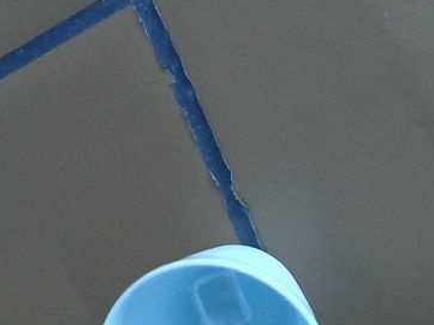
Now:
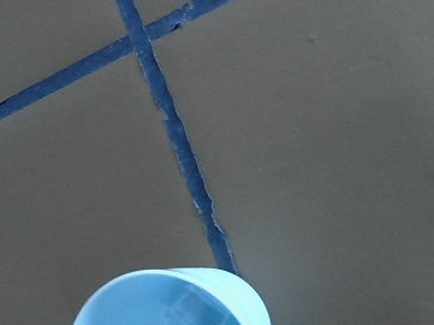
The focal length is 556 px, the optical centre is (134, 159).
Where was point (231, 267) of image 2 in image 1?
[255, 242]
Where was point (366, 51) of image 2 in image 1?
out of view
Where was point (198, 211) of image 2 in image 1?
[216, 183]
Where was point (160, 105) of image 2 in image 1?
[166, 66]
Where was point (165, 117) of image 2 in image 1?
[172, 79]
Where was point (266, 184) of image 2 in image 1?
[292, 150]
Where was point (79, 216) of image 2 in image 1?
[81, 195]
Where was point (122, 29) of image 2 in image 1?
out of view
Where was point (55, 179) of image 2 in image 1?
[51, 156]
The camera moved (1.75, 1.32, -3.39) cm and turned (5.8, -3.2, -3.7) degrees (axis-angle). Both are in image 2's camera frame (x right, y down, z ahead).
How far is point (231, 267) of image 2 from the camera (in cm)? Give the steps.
Match in image 1: (255, 242)
Lens distortion: small
With the camera's turn undone = (255, 242) rotated by (-5.8, 3.2, 3.7) degrees = (283, 311)
Shift in x = 283 − 231 = 52 px
Pixels from centre = 283 − 134 = 149 px
Depth = (focal length × move right − pixels from centre × move ahead) ÷ shift = (556 × 1.75 − 149 × (-3.39)) ÷ 52 = (973 − (-505.11)) ÷ 52 = 1478.11 ÷ 52 = 28.4 cm
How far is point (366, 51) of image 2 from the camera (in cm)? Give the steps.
Match in image 1: out of view, so can't triangulate
Depth ≈ 25.9 cm
